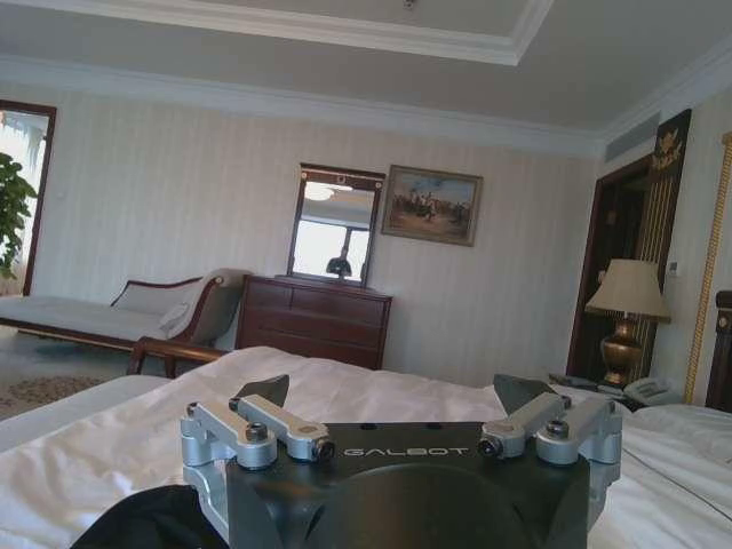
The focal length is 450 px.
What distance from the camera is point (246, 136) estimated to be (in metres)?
3.796

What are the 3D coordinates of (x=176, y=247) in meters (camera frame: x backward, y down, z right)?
(-3.832, -0.275, -1.618)

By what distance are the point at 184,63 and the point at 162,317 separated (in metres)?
1.974

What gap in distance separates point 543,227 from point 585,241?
0.353 metres

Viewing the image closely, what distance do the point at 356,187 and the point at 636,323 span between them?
225.2 centimetres

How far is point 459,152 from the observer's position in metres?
3.710

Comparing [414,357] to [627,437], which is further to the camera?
[414,357]

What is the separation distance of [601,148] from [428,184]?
55.65 inches

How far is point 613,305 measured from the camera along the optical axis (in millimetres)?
2372

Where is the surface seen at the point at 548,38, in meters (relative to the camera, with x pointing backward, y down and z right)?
(-2.460, -1.329, 0.998)

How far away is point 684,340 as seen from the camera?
2.255 metres

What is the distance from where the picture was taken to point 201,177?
150.23 inches

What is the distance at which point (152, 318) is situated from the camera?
3.477m

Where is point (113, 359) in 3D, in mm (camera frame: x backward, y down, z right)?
(-3459, 616, -1951)

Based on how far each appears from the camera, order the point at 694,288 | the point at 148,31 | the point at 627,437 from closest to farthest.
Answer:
the point at 627,437 < the point at 694,288 < the point at 148,31

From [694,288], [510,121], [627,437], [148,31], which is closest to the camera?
[627,437]

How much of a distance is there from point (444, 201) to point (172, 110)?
7.979ft

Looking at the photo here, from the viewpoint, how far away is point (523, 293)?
3687 mm

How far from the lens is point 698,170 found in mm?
2361

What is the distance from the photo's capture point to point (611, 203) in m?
3.476

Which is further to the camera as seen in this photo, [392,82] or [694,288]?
[392,82]

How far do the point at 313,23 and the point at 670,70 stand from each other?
84.32 inches

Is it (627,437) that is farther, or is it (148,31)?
(148,31)
